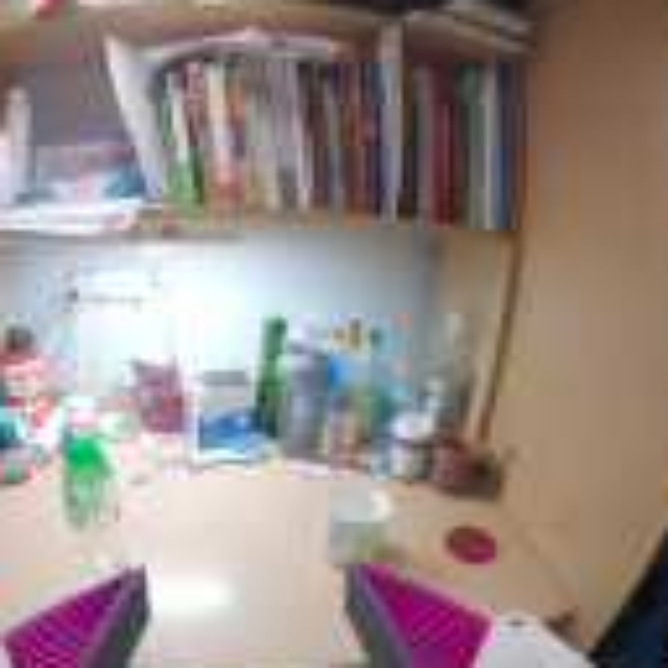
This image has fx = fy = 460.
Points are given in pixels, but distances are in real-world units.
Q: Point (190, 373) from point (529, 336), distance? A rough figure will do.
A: 0.76 m.
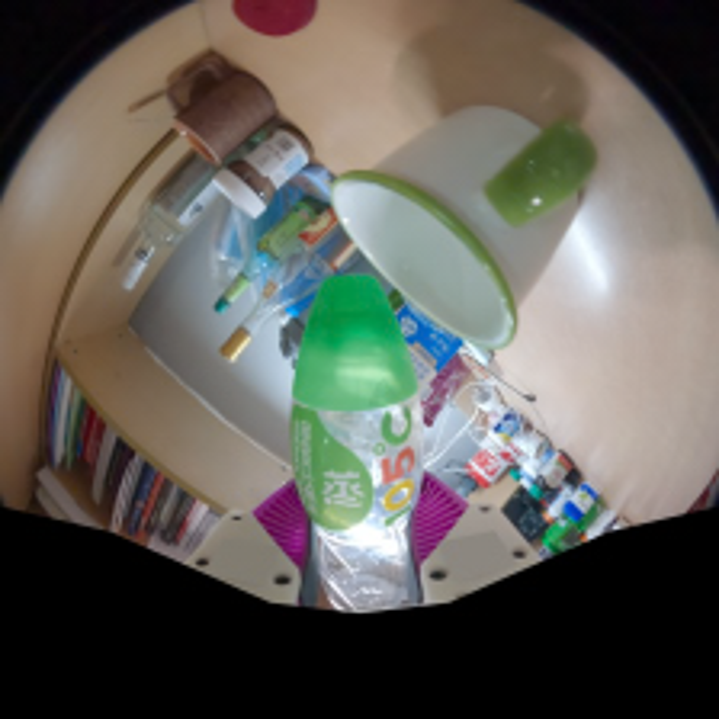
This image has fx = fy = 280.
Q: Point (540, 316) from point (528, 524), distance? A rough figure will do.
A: 0.75 m.
